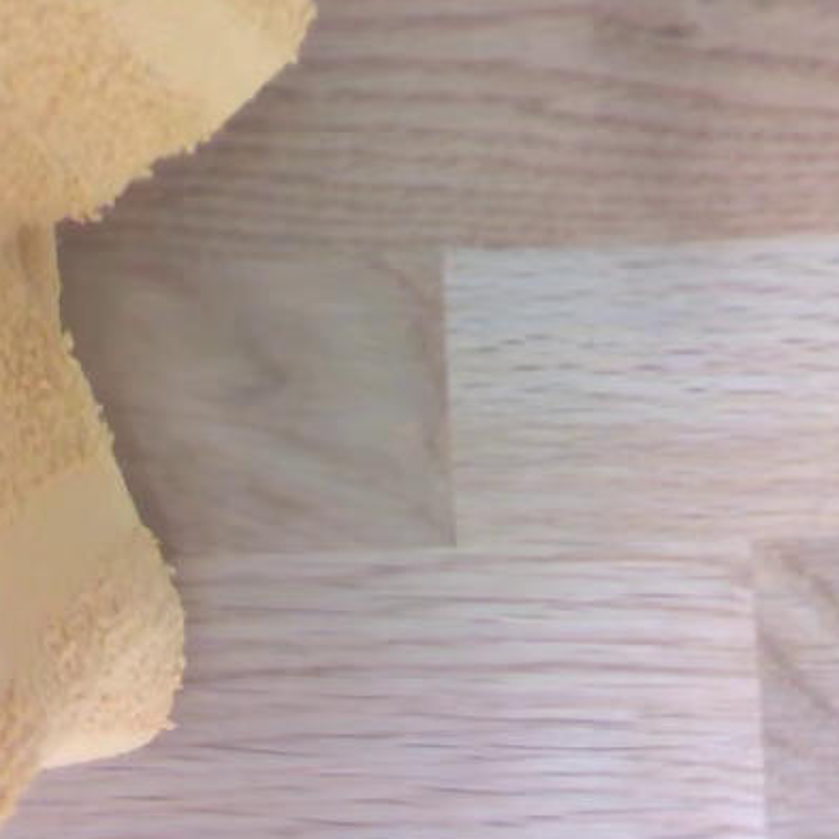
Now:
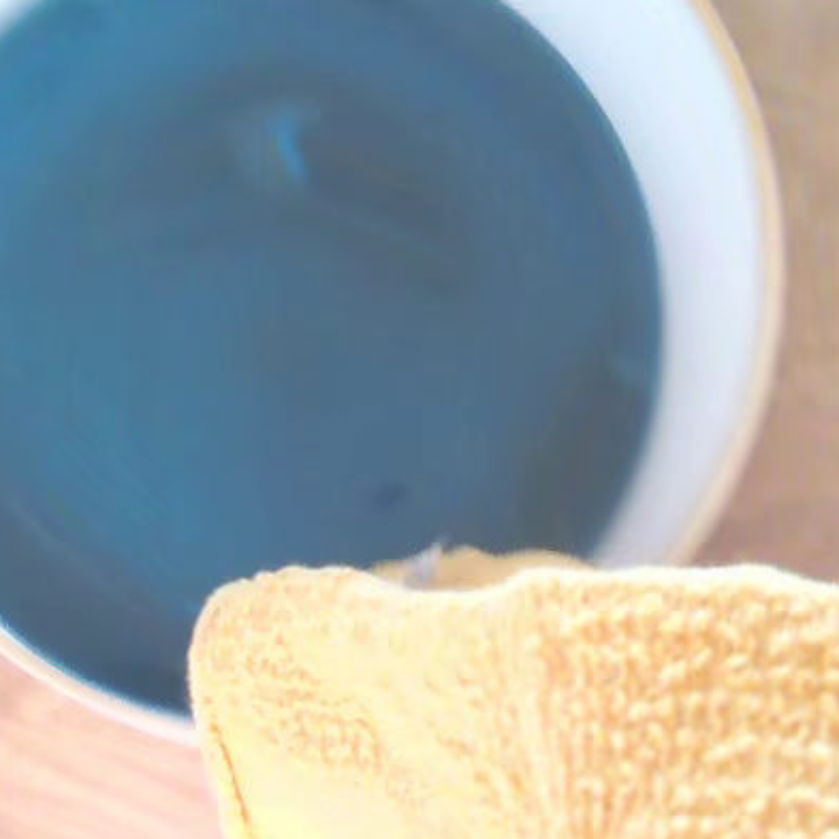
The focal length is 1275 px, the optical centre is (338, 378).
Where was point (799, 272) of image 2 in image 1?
out of view
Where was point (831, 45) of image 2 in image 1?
out of view
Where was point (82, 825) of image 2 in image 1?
out of view
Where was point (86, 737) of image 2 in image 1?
out of view
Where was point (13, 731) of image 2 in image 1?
out of view
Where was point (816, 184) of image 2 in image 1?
out of view
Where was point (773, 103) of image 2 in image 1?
out of view
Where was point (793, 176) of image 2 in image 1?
out of view
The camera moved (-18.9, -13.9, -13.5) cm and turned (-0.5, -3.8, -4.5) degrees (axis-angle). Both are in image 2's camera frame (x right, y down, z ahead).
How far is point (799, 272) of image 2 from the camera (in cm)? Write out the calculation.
In image 1: out of view, so can't triangulate
Estimated depth: about 36.1 cm
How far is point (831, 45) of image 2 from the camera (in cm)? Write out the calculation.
In image 1: out of view, so can't triangulate
Estimated depth: about 36.1 cm
